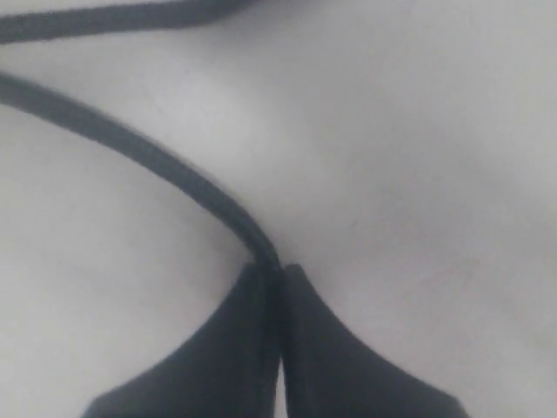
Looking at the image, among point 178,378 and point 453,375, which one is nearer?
point 178,378

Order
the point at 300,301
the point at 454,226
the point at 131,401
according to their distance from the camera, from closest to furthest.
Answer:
the point at 131,401 < the point at 300,301 < the point at 454,226

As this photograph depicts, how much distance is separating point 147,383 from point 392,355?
97 mm

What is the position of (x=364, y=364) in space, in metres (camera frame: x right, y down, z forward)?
(0.014, 0.028, 0.068)

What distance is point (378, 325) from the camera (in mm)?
133

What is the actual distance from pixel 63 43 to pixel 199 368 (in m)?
0.089

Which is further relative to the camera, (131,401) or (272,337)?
(272,337)

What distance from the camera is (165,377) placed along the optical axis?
0.204ft

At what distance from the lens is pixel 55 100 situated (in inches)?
4.49

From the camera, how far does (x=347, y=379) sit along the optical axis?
0.063m

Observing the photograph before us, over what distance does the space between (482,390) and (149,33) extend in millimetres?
147

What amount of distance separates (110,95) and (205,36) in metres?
0.030

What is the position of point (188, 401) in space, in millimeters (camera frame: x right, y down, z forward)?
(-11, 26, 54)

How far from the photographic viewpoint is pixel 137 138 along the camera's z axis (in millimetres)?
116

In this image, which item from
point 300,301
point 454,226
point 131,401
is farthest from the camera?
point 454,226

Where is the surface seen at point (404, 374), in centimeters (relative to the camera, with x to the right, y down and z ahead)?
(1.9, 2.8, 6.6)

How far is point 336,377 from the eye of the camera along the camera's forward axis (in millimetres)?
63

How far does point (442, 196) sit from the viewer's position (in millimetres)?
121

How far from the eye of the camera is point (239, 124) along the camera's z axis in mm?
115

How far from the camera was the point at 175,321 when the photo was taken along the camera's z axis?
0.134 m

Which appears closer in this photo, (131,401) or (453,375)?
(131,401)
